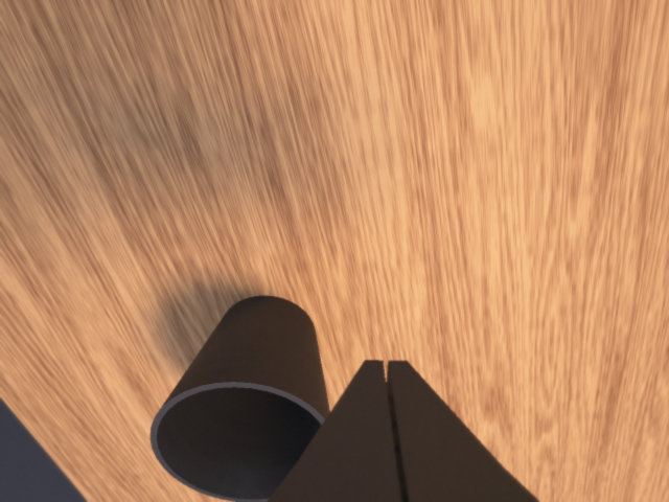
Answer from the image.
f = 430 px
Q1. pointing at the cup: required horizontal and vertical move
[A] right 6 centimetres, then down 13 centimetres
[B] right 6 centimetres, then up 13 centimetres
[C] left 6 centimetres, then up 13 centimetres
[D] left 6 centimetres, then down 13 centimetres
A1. [D]

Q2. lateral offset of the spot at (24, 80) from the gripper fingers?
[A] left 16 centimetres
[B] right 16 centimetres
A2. [A]

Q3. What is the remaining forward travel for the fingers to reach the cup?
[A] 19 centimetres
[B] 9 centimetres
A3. [B]

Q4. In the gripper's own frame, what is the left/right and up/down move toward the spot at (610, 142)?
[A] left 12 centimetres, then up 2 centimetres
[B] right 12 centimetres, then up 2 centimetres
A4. [B]

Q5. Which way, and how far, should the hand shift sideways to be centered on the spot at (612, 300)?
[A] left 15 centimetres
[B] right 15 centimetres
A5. [B]

